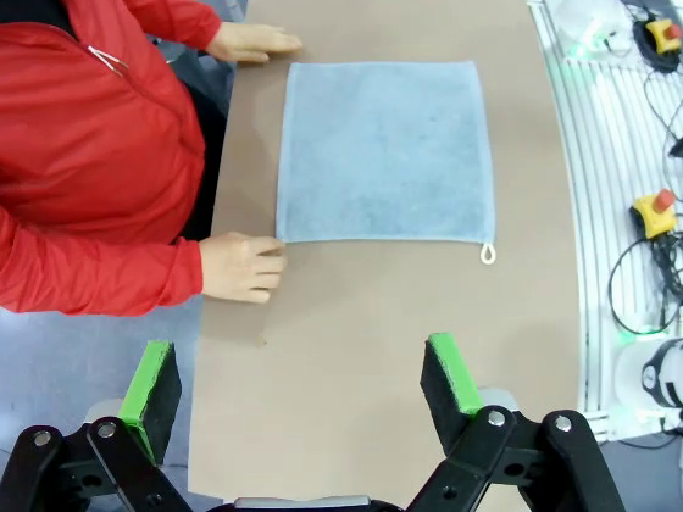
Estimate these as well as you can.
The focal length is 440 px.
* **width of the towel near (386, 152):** 36 centimeters.
